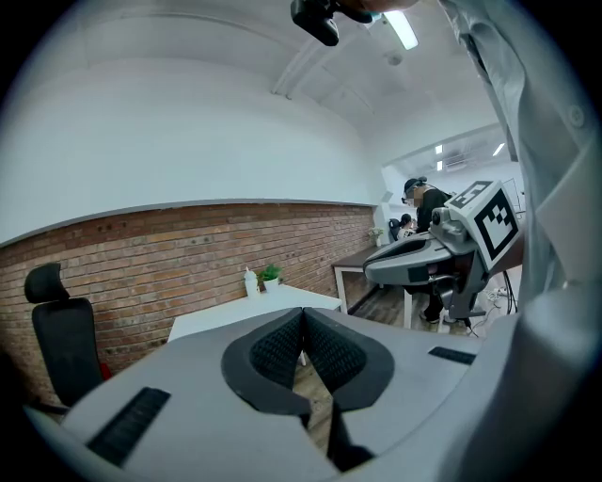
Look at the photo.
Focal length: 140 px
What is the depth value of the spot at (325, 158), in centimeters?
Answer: 160.6 centimeters.
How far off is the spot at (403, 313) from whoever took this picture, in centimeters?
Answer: 141.5 centimeters.
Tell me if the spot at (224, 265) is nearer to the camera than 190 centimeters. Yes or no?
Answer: Yes.
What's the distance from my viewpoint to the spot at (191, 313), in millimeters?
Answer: 738 millimeters.
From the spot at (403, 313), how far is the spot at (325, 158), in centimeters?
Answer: 215.0 centimeters.
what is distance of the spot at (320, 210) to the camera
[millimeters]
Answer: 1611 millimeters.
